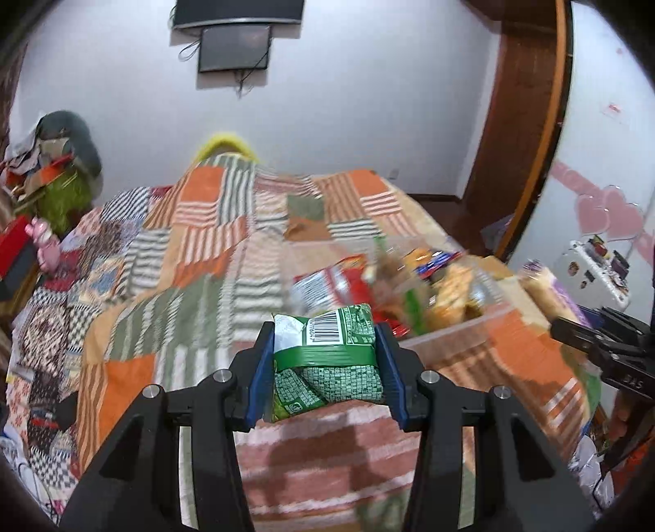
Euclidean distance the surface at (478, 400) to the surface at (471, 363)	0.24 meters
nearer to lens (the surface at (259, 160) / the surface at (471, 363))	The surface at (471, 363)
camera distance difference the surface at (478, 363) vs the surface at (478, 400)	0.19 meters
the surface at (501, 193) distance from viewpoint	1.72 meters
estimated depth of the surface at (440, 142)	1.81 meters
